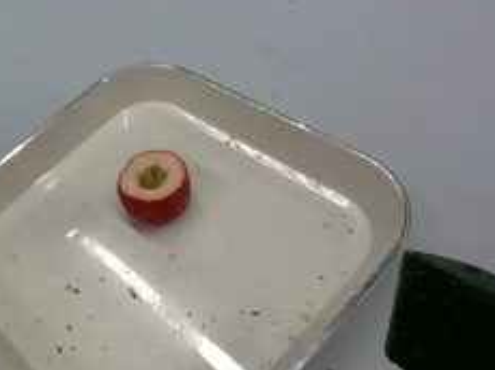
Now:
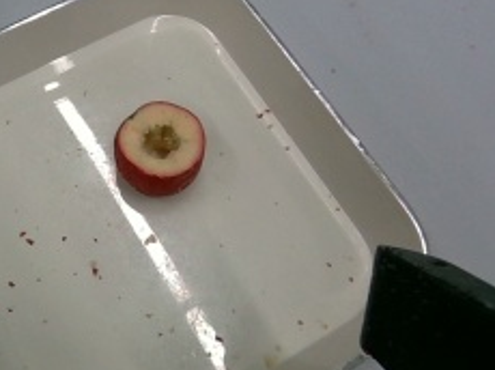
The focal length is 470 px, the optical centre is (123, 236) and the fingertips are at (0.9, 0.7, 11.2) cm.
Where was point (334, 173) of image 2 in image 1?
[299, 157]
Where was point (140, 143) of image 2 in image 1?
[137, 184]
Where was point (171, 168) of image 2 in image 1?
[165, 191]
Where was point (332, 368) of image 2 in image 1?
[355, 291]
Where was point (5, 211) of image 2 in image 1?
[50, 275]
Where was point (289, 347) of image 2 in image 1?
[319, 300]
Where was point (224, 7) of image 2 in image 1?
[172, 82]
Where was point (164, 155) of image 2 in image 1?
[157, 186]
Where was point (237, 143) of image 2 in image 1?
[216, 166]
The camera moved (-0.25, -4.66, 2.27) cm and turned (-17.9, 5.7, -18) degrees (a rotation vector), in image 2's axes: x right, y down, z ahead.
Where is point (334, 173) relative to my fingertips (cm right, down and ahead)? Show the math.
Same point in image 1: (299, 157)
Lens distortion: small
Without the rotation = (299, 157) rotated by (17.9, -5.7, 18) degrees = (301, 58)
Parallax in y = 58 - 173 = -115 px
Pixels from centre = 58 - 236 = -178 px
Depth = (focal length · move down - pixels from centre · move ahead) / parallax = (470 · (-4.66) - (-178) · 2.27) / (-115) = (-2190.2 - (-404.06)) / (-115) = -1786.14 / (-115) = 15.5 cm
Right of the camera = (x - centre x) · depth / focal length = (334 - 123) · 15.5 / 470 = 7.0 cm
Down from the camera = (y - centre y) · depth / focal length = (173 - 236) · 15.5 / 470 = -2.1 cm
From the fingertips = (right, down, depth) - fingertips = (7.0, -2.1, 15.5) - (0.9, 0.7, 11.2) = (6.1, -2.8, 4.3) cm
Is that point where the fingertips would close? no
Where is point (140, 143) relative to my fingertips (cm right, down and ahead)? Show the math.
Same point in image 1: (137, 184)
Lens distortion: small
Without the rotation = (137, 184) rotated by (17.9, -5.7, 18) degrees = (131, 27)
Parallax in y = 27 - 143 = -116 px
Pixels from centre = 27 - 236 = -209 px
Depth = (focal length · move down - pixels from centre · move ahead) / parallax = (470 · (-4.66) - (-209) · 2.27) / (-116) = (-2190.2 - (-474.43)) / (-116) = -1715.77 / (-116) = 14.8 cm
Right of the camera = (x - centre x) · depth / focal length = (140 - 123) · 14.8 / 470 = 0.5 cm
Down from the camera = (y - centre y) · depth / focal length = (143 - 236) · 14.8 / 470 = -2.9 cm
From the fingertips = (right, down, depth) - fingertips = (0.5, -2.9, 14.8) - (0.9, 0.7, 11.2) = (-0.4, -3.6, 3.6) cm
Is that point where the fingertips would close? no
